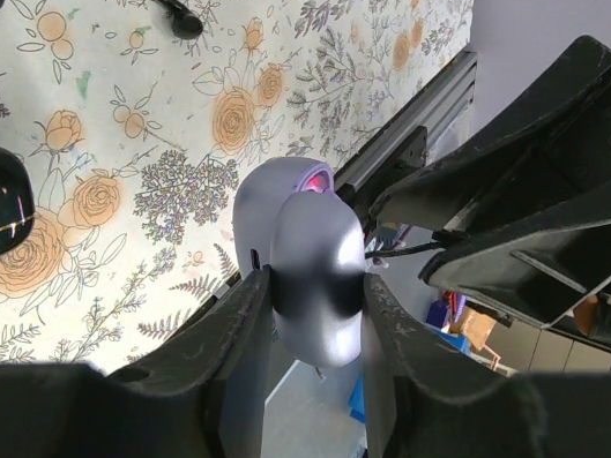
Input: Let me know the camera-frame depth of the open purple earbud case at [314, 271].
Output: about 5.2 in
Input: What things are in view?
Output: Earbud case, floral tabletop covering, black gripper fingers, another black gripper, blue items, brown box
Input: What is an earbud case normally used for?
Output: It is used to store, protect and charge wireless earbuds.
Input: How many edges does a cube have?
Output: Twelve edges
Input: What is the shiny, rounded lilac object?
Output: It looks like an earbud case that is partly open.
